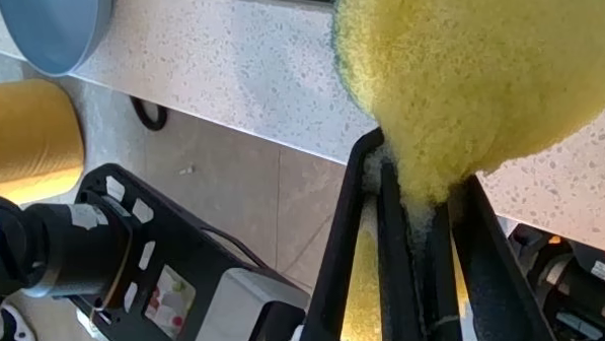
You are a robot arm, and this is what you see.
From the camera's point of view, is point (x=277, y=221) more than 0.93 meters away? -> yes
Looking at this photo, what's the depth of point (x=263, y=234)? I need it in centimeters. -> roughly 188.0 centimeters
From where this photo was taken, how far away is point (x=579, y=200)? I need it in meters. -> roughly 0.331 meters
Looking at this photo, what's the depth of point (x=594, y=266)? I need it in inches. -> roughly 38.4 inches
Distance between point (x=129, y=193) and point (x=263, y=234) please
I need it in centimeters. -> roughly 122.4 centimeters
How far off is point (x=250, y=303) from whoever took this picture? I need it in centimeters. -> roughly 54.6 centimeters
